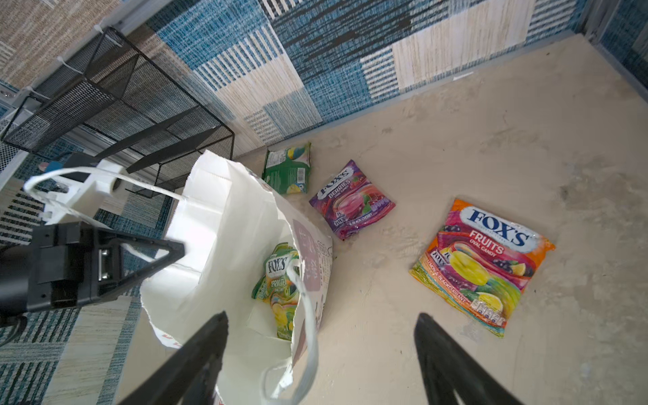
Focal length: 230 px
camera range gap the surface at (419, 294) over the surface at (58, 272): 0.179 meters
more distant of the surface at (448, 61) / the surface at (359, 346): the surface at (448, 61)
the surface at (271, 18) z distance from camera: 0.443 meters
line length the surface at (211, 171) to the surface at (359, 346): 0.338 meters
